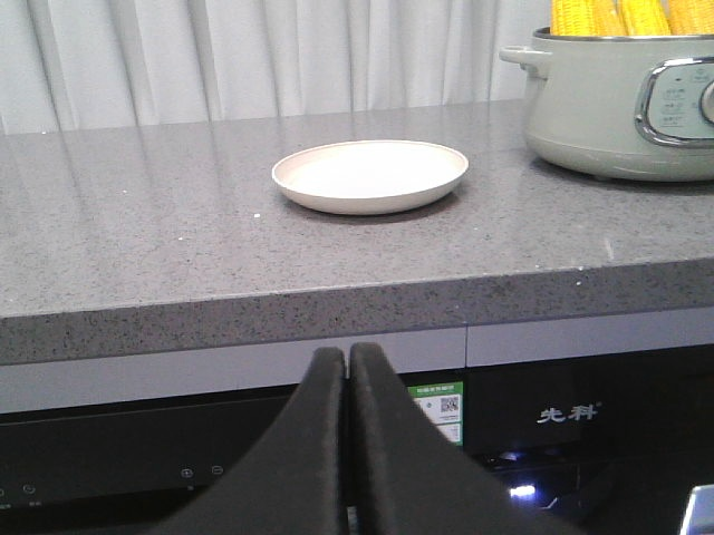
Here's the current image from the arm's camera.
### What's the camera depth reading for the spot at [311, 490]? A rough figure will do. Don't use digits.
Three inches.

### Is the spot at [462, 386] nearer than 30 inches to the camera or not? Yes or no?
Yes.

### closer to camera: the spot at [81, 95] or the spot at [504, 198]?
The spot at [504, 198].

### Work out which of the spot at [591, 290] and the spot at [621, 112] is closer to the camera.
The spot at [591, 290].

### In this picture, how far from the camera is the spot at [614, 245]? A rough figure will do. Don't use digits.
Seventeen inches.

